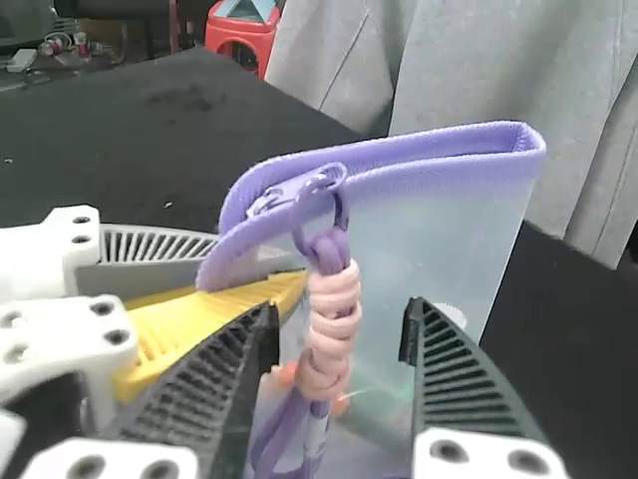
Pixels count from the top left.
The picture puts the spot at (64, 411) at a depth of 111mm.
The Euclidean distance from the spot at (630, 420) to the spot at (496, 347) measures 93mm.
Of the two, the spot at (418, 143) and the spot at (496, 347), the farther is the spot at (496, 347).
The spot at (630, 420) lies at roughly 299mm from the camera.
The spot at (145, 240) lies at roughly 175mm from the camera.
Out of the spot at (528, 401) and the spot at (604, 298), closest to the camera is the spot at (528, 401).
The spot at (418, 143) and the spot at (64, 411) sit about 142mm from each other.
